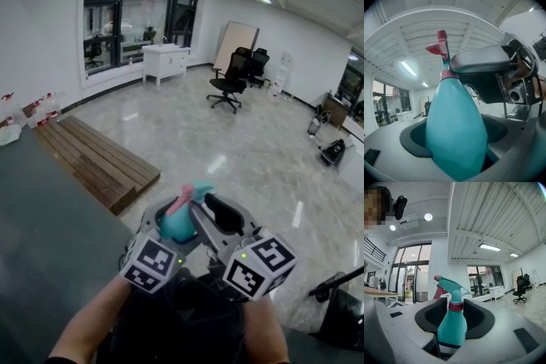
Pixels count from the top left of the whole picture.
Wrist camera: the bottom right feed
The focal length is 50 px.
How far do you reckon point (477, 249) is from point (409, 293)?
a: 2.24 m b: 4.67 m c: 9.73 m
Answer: b: 4.67 m
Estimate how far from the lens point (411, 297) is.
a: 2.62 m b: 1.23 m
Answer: a: 2.62 m
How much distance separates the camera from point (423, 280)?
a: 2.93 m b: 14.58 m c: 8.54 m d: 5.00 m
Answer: a: 2.93 m
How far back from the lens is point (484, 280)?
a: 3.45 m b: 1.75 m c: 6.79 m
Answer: a: 3.45 m
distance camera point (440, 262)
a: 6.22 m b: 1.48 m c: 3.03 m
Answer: c: 3.03 m
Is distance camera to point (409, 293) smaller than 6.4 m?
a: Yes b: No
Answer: a: Yes
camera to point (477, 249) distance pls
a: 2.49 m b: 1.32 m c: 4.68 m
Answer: a: 2.49 m
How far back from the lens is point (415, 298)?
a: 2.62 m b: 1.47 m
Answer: a: 2.62 m
